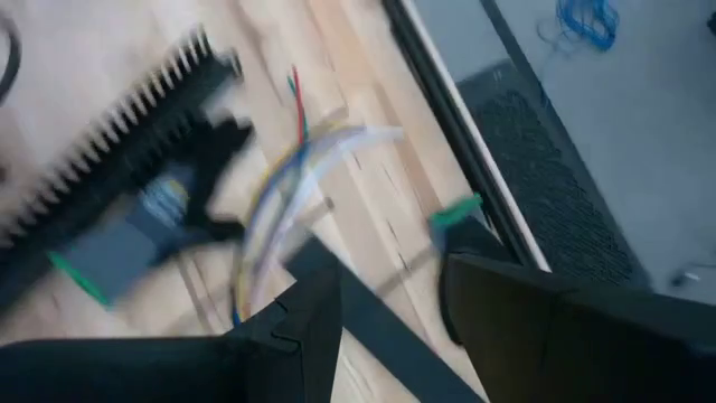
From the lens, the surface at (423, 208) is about 45 cm away.
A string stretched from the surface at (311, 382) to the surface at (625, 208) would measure 181 cm.
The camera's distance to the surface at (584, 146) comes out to 152 cm.
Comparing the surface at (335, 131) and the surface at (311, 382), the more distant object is the surface at (335, 131).
